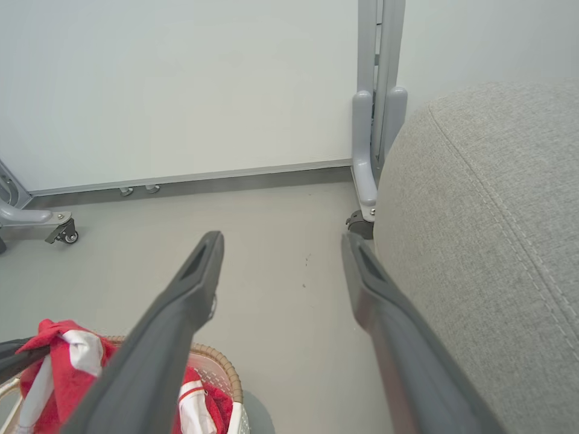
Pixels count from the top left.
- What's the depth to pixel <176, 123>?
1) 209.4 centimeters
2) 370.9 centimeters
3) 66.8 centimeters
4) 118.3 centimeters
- 3) 66.8 centimeters
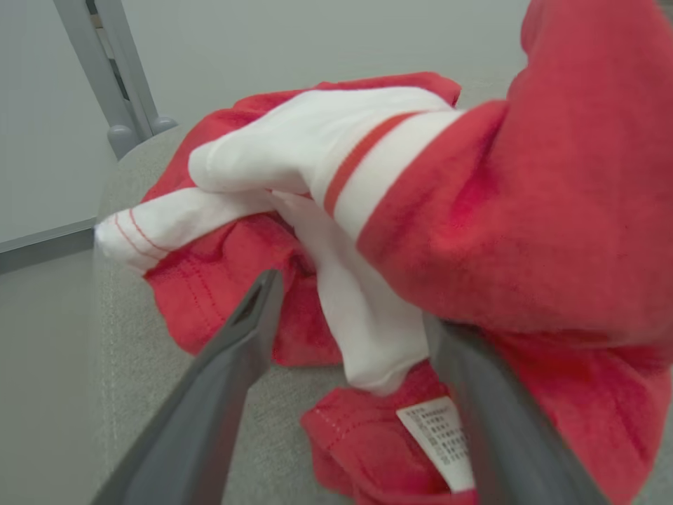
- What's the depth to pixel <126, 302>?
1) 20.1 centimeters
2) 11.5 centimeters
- 1) 20.1 centimeters
